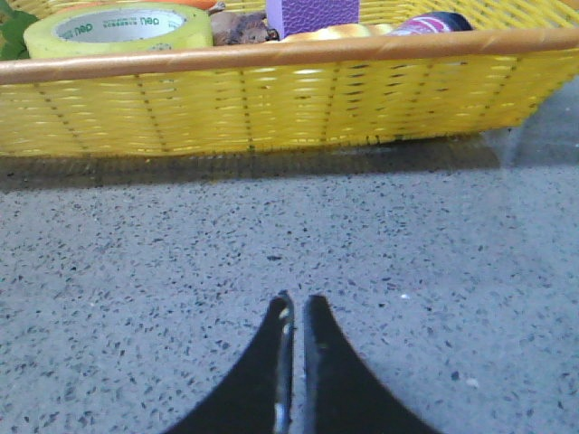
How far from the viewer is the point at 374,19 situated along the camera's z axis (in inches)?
16.84

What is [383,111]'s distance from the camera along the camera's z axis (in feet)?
0.732

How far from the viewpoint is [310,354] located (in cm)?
8.5

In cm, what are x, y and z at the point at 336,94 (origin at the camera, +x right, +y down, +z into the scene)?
(2.1, -5.3, 20.8)

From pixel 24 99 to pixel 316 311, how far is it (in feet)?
0.576

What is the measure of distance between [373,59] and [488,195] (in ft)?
0.303

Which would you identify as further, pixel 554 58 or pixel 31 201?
pixel 31 201

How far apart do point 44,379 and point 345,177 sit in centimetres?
16.1

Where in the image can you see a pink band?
(435, 22)

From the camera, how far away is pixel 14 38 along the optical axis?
320mm

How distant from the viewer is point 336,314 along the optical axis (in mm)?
167

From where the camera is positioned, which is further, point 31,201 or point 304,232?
point 31,201

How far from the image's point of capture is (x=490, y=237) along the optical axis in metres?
0.199

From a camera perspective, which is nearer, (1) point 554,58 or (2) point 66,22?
(1) point 554,58

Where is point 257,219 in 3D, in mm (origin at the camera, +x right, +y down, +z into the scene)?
(-17, 6, 213)

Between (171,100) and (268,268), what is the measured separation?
3.56 inches

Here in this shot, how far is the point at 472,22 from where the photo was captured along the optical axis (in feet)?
1.071

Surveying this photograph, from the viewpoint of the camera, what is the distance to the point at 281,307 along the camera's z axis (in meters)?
0.105
